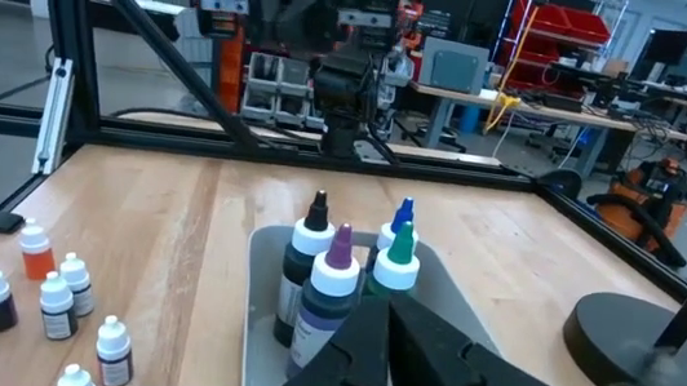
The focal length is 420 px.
Split the photo with one vertical cut so the food coloring bottle at x=313, y=233 and the small white-capped bottle at x=72, y=266 land in different parts: is the small white-capped bottle at x=72, y=266 in the left or right part?

left

Suppose the food coloring bottle at x=313, y=233 gets towed away from the small white-capped bottle at x=72, y=266. Which side of the food coloring bottle at x=313, y=233 is at the front, left or right?

right

